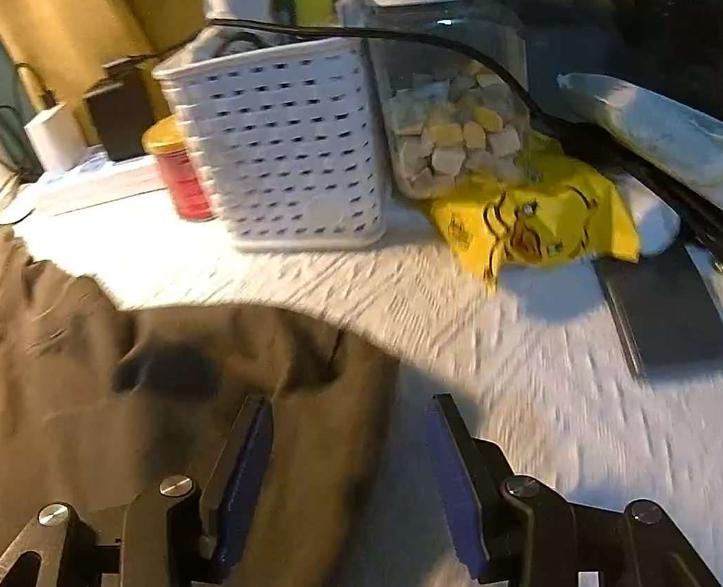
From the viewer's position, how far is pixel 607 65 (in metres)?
0.403

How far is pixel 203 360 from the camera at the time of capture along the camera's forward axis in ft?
0.530

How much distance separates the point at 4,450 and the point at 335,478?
180mm

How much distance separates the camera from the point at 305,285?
0.719ft

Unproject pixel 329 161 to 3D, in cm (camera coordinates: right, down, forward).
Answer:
(-1.5, -6.2, 19.3)

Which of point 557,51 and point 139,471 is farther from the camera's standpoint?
point 557,51

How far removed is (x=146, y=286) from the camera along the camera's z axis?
0.235m

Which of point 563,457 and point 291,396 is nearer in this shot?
point 563,457

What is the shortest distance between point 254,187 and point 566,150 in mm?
164

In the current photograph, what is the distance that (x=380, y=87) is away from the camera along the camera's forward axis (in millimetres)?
172

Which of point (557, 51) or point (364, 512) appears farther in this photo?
point (557, 51)

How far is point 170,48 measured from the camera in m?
0.253

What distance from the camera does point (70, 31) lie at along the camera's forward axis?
235mm

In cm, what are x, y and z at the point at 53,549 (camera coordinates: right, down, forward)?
(-5.4, 4.5, 5.1)

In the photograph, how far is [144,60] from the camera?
0.252 m

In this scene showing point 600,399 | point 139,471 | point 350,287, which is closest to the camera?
point 139,471

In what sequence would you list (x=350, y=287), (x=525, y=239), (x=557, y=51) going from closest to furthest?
1. (x=525, y=239)
2. (x=350, y=287)
3. (x=557, y=51)

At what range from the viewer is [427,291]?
205 millimetres

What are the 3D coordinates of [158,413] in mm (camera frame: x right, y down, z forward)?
(-73, 43, 138)

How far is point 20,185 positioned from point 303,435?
454mm

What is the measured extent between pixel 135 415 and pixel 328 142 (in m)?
0.140

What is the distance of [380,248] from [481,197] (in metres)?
0.064

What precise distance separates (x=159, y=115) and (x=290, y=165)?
17.6 cm
